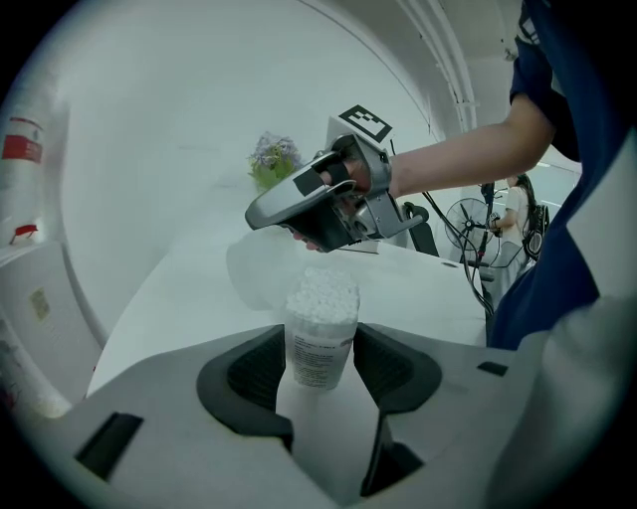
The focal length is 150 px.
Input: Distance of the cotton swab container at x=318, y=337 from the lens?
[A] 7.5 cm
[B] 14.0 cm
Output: A
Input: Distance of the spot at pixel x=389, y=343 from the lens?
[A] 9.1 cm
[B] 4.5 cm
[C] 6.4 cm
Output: C
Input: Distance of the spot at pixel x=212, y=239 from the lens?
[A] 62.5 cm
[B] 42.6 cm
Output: B
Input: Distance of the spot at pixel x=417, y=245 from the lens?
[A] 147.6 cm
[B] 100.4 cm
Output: B
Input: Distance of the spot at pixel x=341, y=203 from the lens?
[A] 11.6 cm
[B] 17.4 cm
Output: B
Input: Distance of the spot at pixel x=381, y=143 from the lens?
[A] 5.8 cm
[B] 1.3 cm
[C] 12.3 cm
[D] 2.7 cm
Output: C
